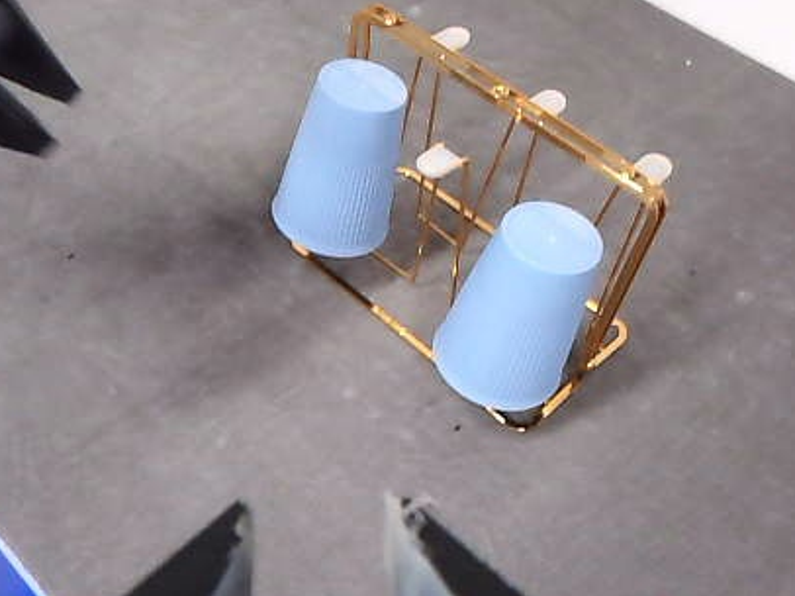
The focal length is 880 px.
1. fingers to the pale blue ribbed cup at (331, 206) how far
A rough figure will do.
That's about 44 centimetres.
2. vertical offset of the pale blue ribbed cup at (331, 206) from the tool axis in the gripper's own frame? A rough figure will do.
You'd move 4 centimetres down.
